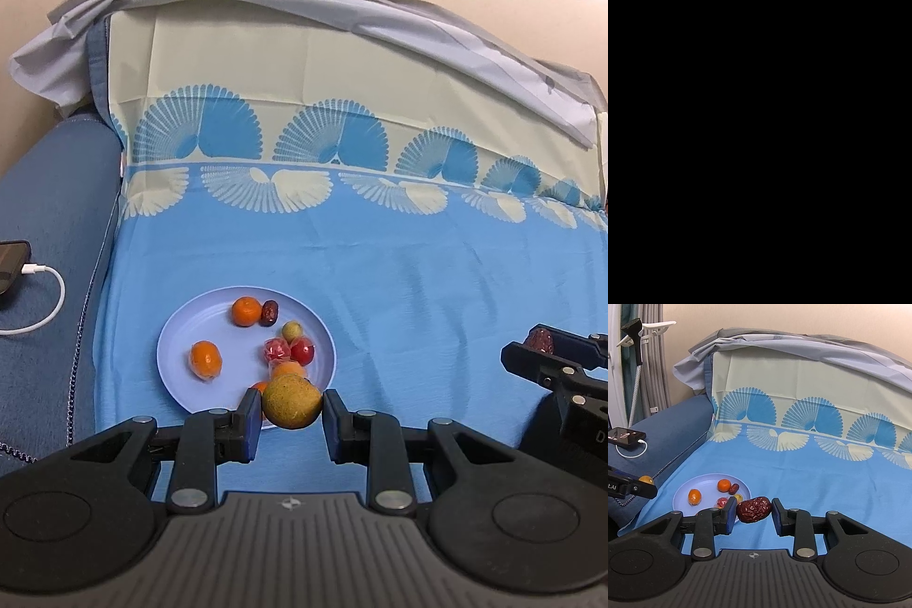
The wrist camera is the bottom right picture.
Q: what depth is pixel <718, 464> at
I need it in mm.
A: About 589 millimeters
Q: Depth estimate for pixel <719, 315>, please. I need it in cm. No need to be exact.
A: About 75 centimeters
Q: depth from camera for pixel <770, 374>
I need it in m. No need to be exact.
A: About 0.71 meters
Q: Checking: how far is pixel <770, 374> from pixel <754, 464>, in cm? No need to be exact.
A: About 41 centimeters
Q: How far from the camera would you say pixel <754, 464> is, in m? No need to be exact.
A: About 0.59 meters
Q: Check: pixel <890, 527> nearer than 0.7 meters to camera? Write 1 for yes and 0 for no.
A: 1
